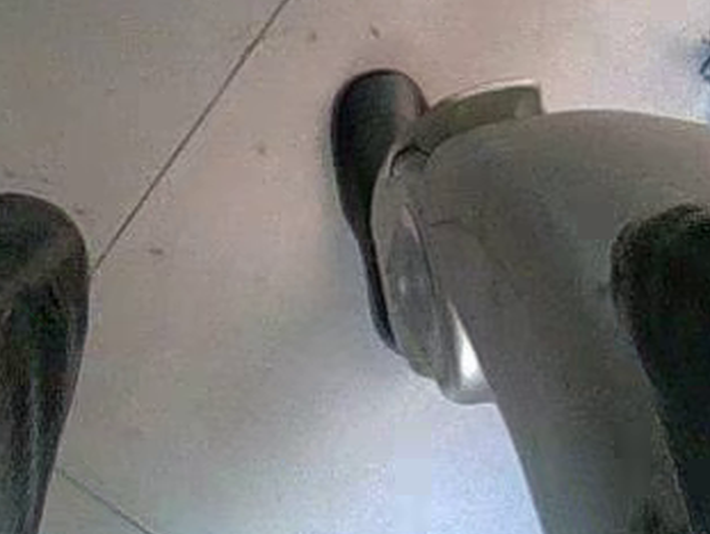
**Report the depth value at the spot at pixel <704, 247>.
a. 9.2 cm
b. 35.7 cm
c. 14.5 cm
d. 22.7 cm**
a.

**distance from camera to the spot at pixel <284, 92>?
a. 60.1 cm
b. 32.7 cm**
a.

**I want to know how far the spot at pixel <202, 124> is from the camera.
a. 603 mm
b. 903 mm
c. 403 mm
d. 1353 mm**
a.

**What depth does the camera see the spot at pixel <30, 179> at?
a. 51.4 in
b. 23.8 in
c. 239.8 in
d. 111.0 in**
b.

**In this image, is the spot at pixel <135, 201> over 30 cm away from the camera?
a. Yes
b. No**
a.

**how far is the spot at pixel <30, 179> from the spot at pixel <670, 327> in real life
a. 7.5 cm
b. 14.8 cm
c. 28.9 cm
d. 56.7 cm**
d.

